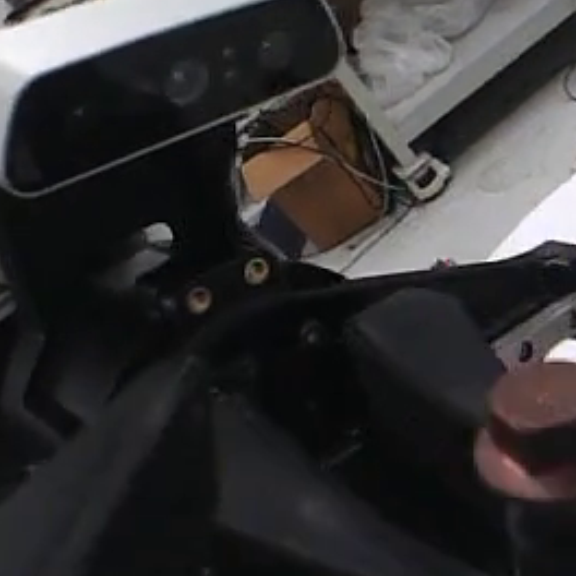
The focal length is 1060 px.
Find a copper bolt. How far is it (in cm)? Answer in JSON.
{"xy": [557, 444], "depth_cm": 12.2}
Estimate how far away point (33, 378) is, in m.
0.227
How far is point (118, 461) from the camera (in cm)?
9.9
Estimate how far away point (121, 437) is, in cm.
10.2
